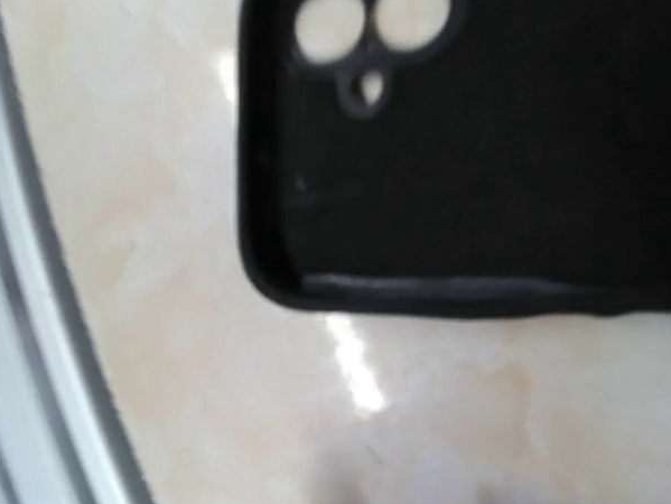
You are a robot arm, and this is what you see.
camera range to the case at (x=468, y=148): 105 mm
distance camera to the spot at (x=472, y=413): 105 mm
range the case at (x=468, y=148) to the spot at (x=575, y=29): 31 mm
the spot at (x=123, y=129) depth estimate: 132 mm
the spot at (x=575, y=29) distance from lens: 99 mm
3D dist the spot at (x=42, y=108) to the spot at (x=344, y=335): 102 mm
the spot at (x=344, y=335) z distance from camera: 113 mm
